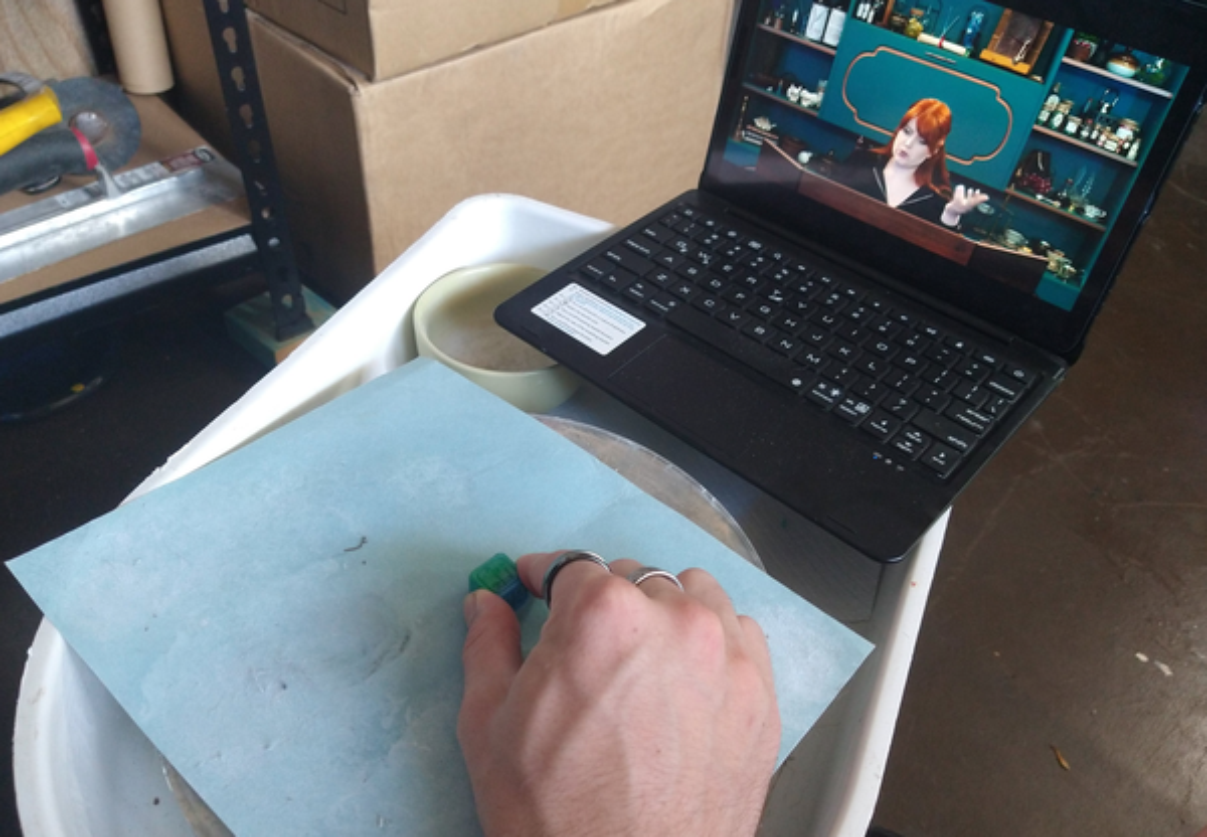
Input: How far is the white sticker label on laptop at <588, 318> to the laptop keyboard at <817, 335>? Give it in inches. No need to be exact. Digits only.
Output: 5
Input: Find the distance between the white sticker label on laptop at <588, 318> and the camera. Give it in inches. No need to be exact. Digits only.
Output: 24
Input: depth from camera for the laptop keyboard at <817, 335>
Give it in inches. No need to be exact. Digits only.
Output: 24
